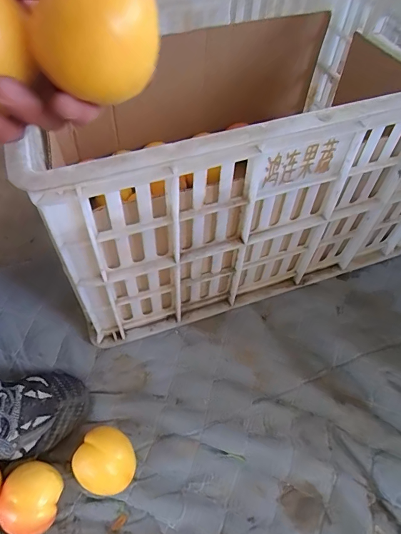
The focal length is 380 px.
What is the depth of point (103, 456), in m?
0.40
